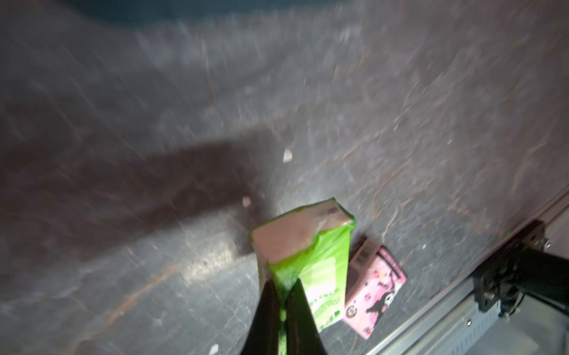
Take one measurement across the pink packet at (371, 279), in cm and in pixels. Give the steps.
True size ≈ 7.1 cm
Opposite edges: (344, 321), (389, 253)
Size in the image = sqrt((389 - 344)^2 + (321 - 253)^2) = 82 px
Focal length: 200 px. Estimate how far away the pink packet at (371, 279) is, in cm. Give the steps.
Distance = focal length * true size / size in the image = 200 * 7.1 / 82 = 17.3 cm
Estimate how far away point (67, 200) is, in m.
0.117
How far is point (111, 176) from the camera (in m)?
0.124
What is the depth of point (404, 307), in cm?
24.9
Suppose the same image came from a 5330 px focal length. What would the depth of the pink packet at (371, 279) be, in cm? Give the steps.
Distance = focal length * true size / size in the image = 5330 * 7.1 / 82 = 461.5 cm
